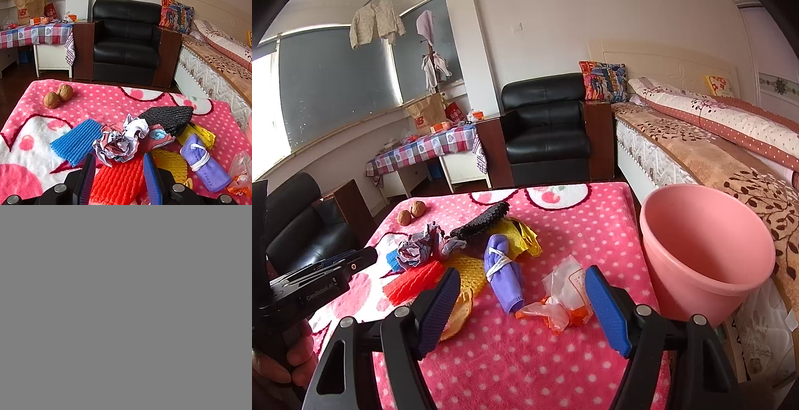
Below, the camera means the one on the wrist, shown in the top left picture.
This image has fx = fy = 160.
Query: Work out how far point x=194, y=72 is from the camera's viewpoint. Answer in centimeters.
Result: 109.3 centimeters
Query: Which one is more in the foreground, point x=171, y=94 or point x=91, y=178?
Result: Point x=91, y=178
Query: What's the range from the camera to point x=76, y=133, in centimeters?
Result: 24.8 centimeters
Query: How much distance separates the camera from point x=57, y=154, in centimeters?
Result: 21.7 centimeters
